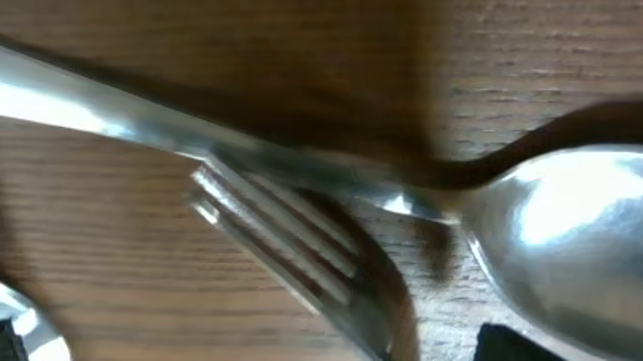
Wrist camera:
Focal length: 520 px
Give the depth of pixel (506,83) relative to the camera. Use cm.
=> 9.4 cm
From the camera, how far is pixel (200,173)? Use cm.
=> 9.8 cm
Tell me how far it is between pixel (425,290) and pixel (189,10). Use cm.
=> 7.3 cm
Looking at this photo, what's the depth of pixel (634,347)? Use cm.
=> 11.6 cm
